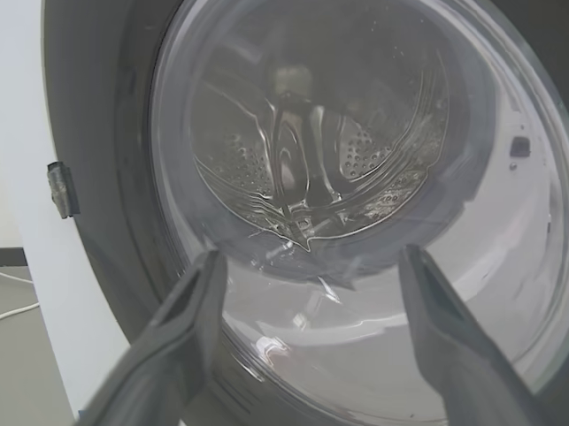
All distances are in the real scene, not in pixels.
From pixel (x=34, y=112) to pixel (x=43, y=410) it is 55.3 cm.
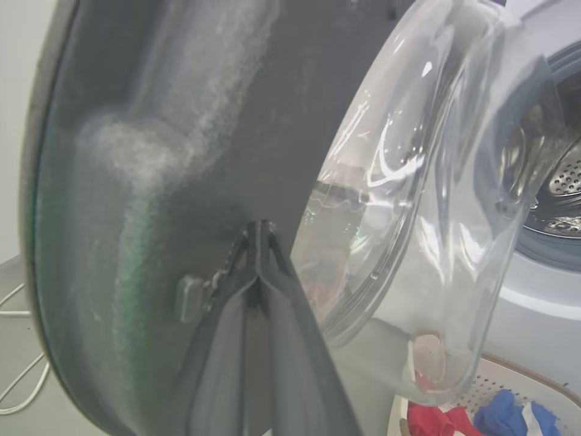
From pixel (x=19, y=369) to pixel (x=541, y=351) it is 99.7 cm.
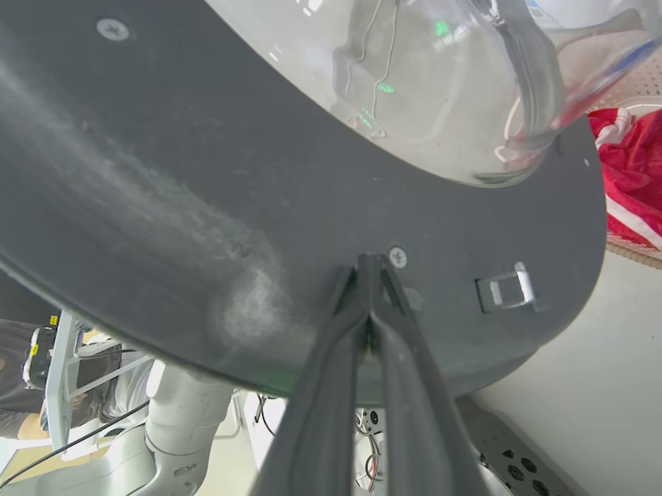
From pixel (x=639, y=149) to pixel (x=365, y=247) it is 47.8 cm.
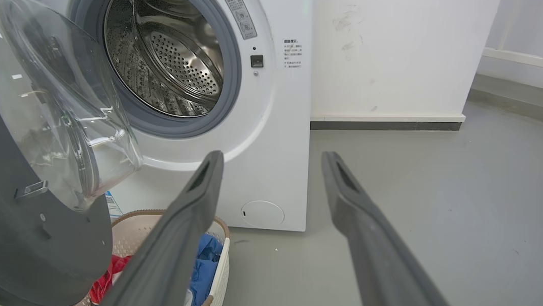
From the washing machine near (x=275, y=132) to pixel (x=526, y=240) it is 73.0 cm.
